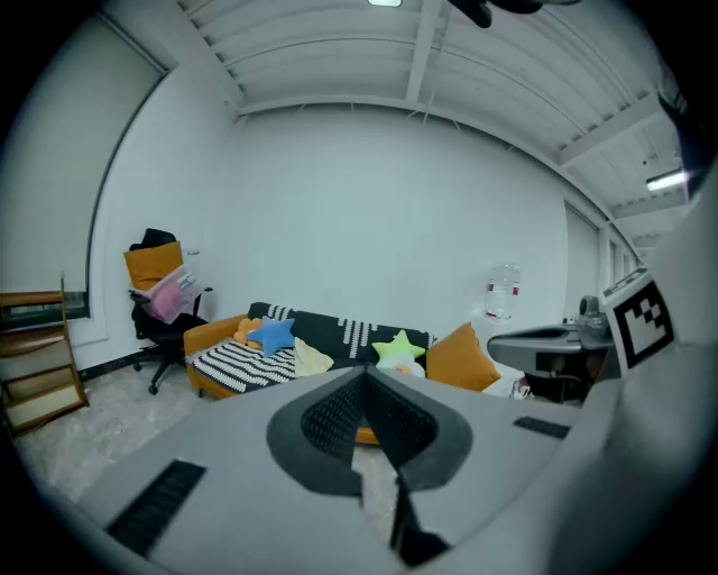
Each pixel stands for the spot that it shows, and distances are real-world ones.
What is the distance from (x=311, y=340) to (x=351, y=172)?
4.638 feet

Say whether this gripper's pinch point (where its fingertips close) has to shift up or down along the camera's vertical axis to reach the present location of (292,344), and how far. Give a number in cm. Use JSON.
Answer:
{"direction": "down", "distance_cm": 34.7}

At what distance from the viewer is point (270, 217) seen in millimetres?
1310

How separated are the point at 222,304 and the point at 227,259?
43.6cm

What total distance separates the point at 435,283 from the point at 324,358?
3.336 feet

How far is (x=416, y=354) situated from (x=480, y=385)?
535 millimetres

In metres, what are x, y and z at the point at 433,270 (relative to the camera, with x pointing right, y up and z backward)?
(0.579, 0.139, -1.288)

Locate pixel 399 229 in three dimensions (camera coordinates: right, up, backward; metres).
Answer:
(0.307, 0.458, -1.283)

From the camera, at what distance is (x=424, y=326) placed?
1310mm

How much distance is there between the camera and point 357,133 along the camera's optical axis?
48.76 inches

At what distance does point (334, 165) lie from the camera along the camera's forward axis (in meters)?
1.268

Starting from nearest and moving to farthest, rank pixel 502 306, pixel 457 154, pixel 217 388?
pixel 217 388 < pixel 502 306 < pixel 457 154

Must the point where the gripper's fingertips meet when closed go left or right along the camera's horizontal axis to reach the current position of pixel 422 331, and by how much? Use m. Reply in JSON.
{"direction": "right", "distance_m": 0.486}

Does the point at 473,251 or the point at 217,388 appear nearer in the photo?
the point at 217,388

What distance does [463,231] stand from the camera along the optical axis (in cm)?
126.1

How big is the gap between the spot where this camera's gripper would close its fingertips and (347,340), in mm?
1185

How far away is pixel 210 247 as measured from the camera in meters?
1.341

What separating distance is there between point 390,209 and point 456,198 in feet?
1.953

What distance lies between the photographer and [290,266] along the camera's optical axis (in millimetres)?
1326

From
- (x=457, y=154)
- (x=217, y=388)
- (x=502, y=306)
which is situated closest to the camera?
(x=217, y=388)

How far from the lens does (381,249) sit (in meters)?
1.296

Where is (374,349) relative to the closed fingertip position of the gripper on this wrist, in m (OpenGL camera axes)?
(0.089, -0.414, -1.111)

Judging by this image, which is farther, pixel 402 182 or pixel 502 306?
pixel 402 182

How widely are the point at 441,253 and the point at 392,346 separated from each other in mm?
826

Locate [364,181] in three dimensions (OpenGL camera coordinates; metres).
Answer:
(0.024, 0.881, -1.270)

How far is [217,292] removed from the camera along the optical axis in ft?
4.471
